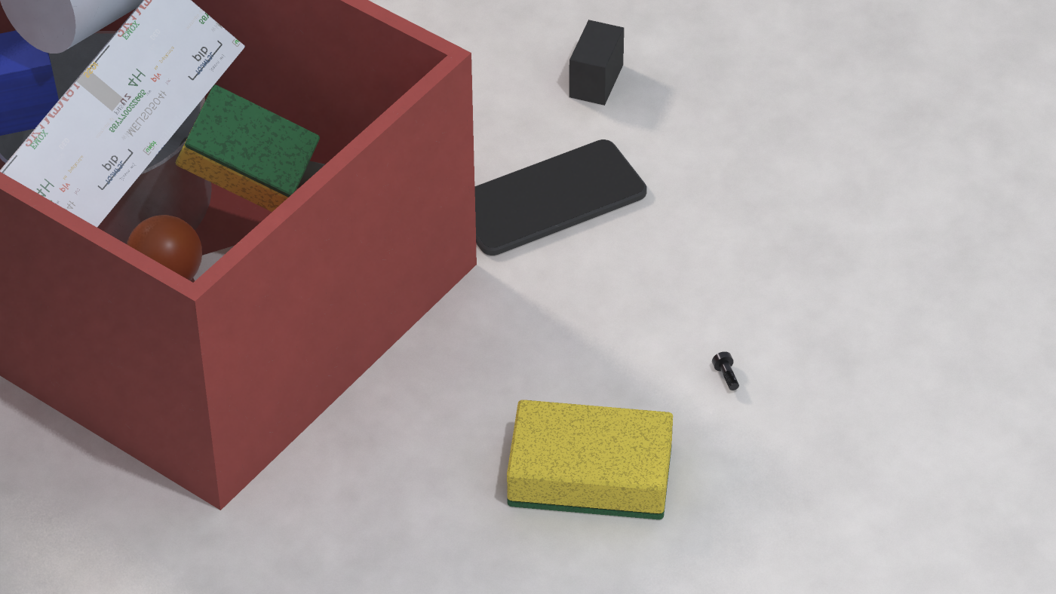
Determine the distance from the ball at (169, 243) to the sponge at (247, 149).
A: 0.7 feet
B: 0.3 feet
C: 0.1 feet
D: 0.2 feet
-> B
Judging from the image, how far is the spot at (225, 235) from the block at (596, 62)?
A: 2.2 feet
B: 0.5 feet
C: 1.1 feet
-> C
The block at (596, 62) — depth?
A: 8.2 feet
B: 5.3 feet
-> A
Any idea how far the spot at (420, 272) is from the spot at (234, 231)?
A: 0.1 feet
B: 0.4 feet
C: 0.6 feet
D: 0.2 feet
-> C
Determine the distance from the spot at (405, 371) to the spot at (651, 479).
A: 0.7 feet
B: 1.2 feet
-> A
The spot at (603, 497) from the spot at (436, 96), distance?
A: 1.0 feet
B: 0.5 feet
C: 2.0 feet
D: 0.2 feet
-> A
